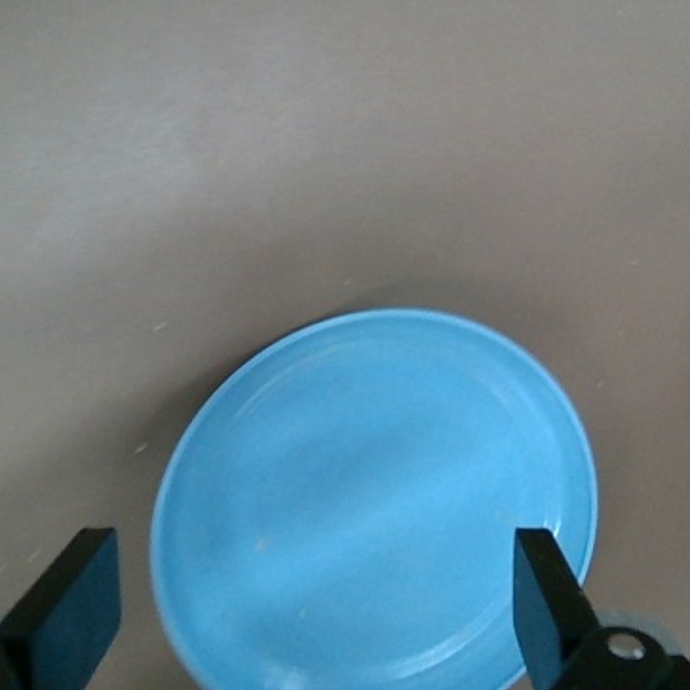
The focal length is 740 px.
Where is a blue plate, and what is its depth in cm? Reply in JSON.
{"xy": [375, 510], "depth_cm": 33.7}
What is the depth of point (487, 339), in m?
0.325
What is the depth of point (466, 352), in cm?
33.0
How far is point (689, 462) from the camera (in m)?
0.381
